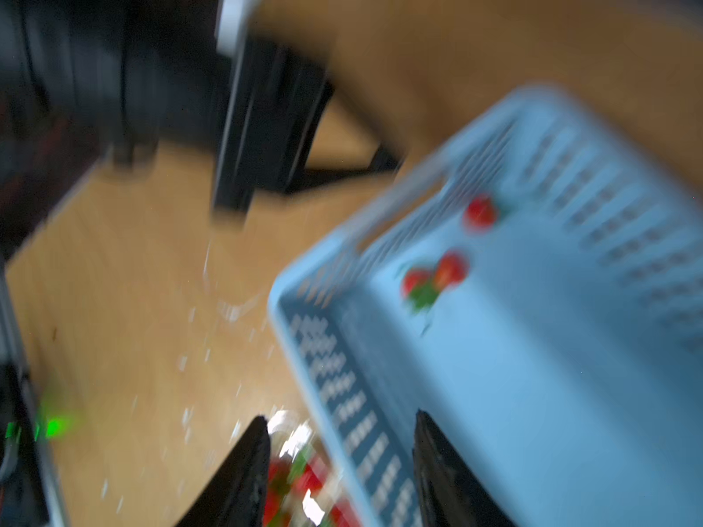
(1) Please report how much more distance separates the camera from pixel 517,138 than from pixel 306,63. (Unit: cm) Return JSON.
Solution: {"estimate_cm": 9.6}
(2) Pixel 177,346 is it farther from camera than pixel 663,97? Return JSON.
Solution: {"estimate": true}
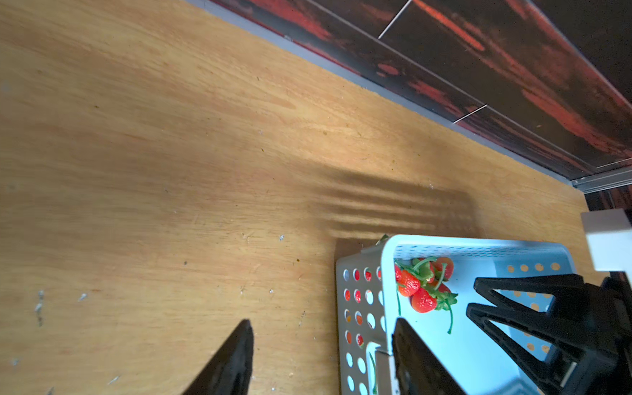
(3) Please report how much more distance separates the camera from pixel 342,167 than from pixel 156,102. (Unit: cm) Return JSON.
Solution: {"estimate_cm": 7.5}
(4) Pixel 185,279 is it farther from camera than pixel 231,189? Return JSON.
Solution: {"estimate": false}
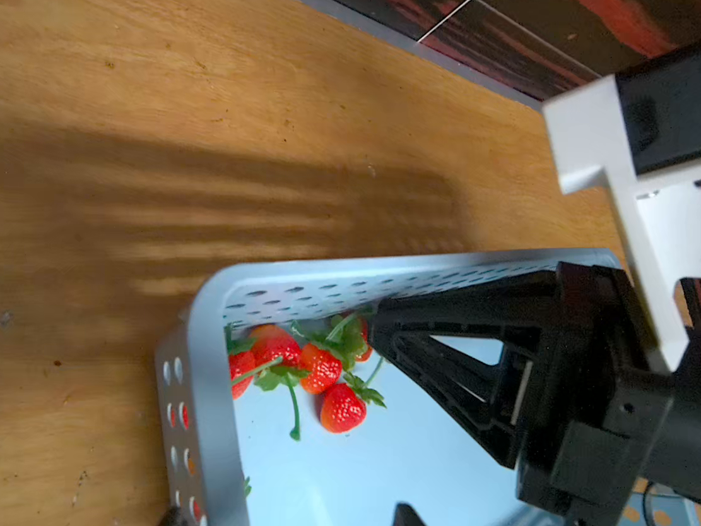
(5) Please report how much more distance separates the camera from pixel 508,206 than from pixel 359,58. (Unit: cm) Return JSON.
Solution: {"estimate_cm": 10.1}
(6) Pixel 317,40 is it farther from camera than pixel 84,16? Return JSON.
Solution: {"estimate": true}
